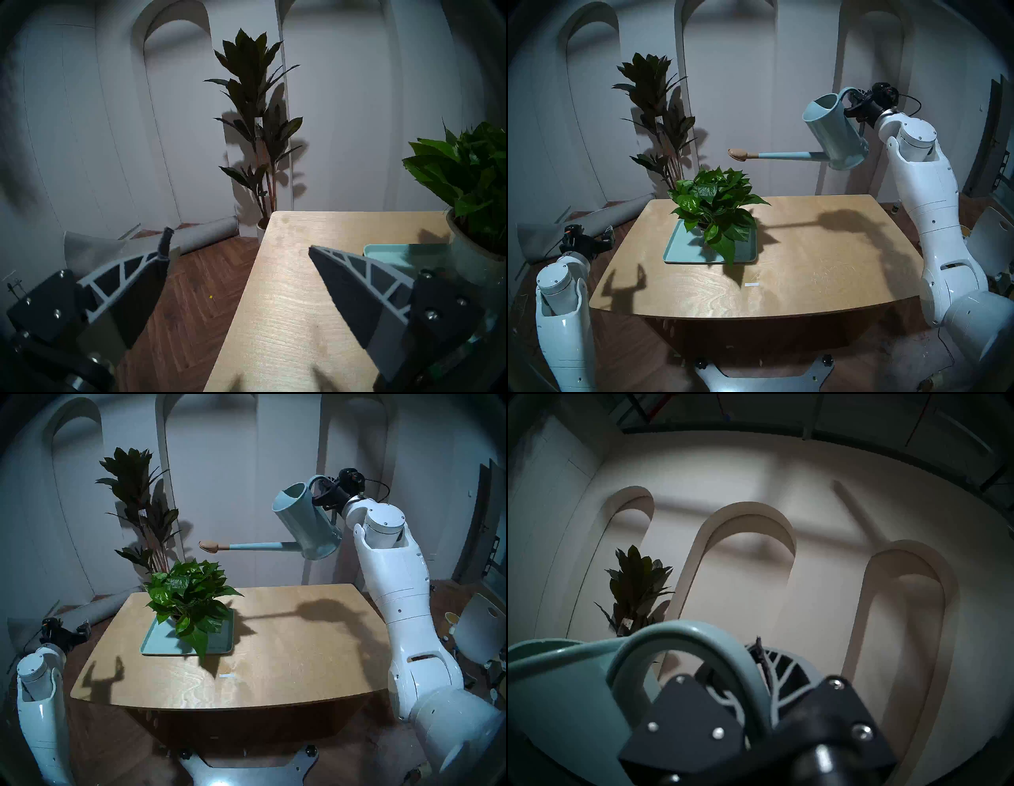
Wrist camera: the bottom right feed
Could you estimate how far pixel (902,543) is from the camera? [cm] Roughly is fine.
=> 134 cm.
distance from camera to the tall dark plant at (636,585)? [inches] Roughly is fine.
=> It's 48 in away.
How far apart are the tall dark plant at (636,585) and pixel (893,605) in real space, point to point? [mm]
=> Roughly 1865 mm in a straight line.
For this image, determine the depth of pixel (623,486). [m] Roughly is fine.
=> About 1.79 m.
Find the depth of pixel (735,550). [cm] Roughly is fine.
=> I'd estimate 166 cm.
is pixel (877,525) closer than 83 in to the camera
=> yes
